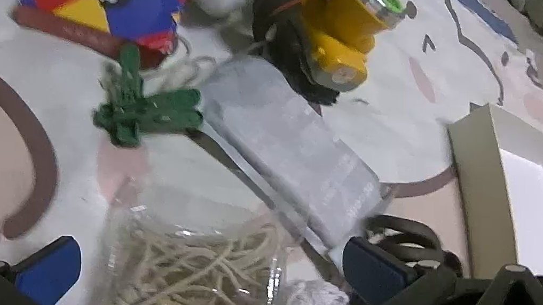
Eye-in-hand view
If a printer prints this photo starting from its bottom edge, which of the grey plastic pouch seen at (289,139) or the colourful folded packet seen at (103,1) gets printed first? the grey plastic pouch
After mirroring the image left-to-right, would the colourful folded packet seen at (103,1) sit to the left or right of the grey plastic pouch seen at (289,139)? right
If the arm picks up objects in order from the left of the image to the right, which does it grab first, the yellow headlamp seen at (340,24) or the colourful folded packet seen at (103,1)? the colourful folded packet
